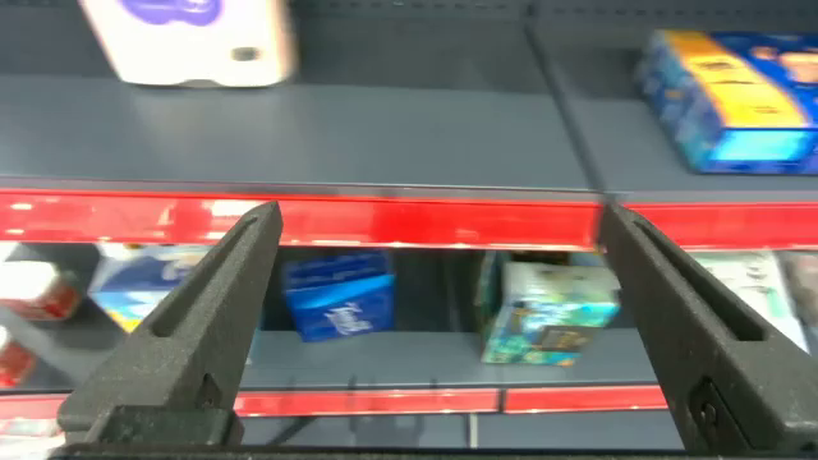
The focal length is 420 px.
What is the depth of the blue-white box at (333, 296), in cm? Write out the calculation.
Actual span ≈ 14.7 cm
Edge pixels: (288, 304), (392, 287)
Span in the image = √((392 − 288)² + (304 − 287)²) = 105 px
Distance = focal length × actual span ÷ span in the image = 420 × 14.7 ÷ 105 = 58.8 cm
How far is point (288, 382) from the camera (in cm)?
63.7
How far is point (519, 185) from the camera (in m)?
0.32
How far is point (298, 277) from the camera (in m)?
0.58
